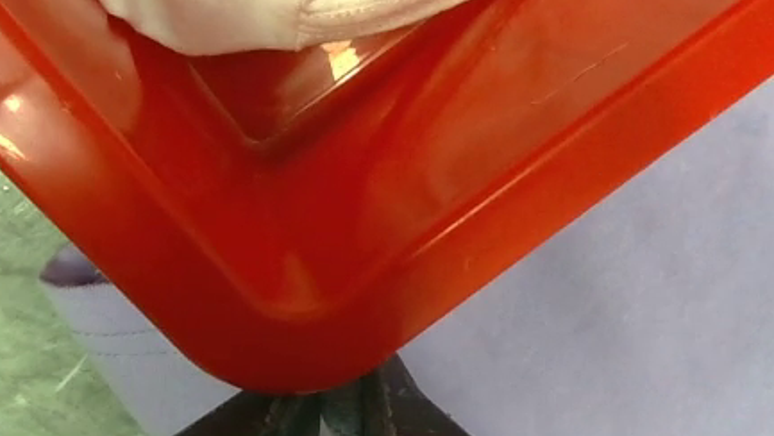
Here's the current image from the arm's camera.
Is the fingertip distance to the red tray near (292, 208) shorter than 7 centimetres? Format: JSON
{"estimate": true}
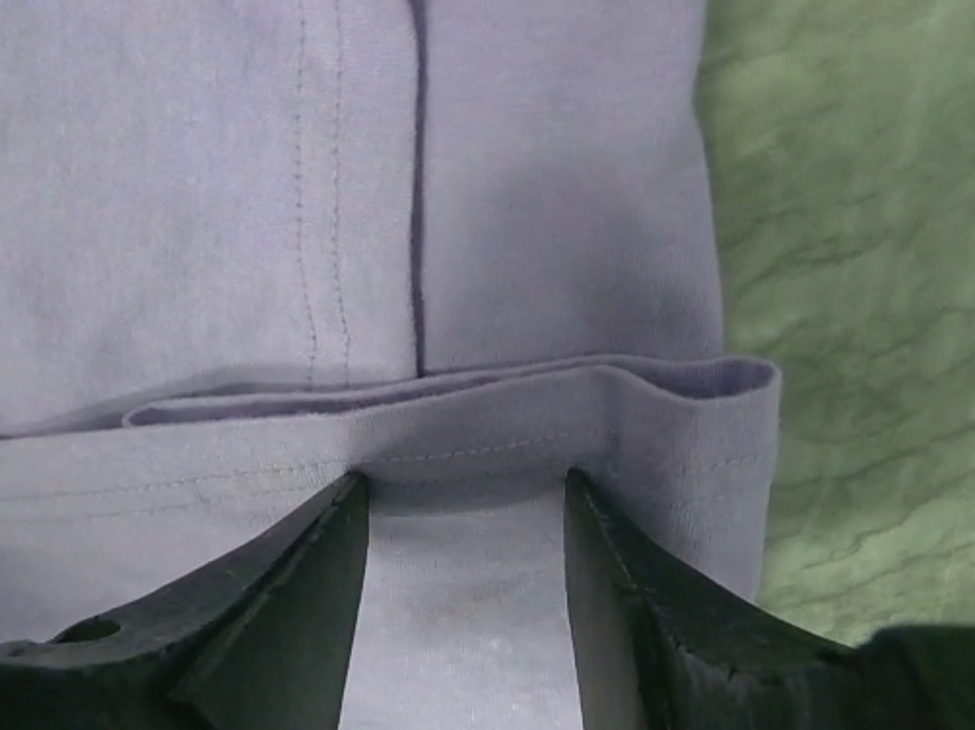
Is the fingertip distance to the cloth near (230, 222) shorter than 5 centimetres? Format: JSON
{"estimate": false}
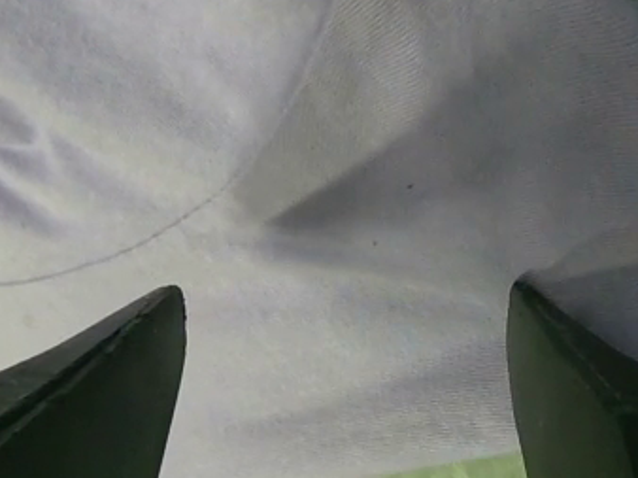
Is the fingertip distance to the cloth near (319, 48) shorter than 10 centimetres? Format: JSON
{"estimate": true}
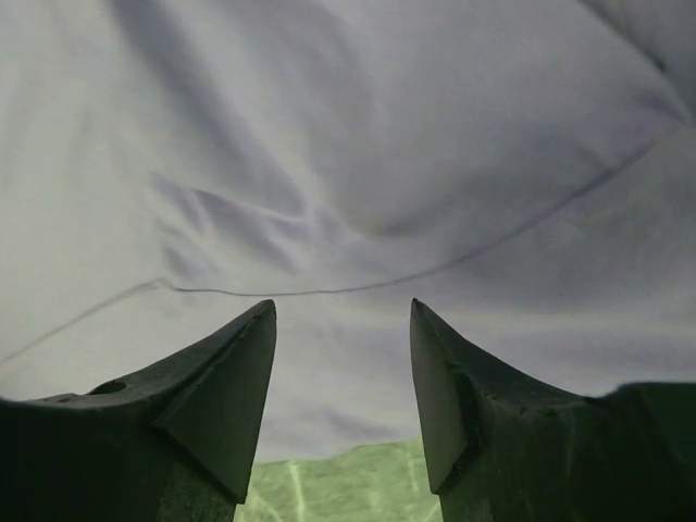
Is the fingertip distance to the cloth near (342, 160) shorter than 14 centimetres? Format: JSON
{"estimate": true}
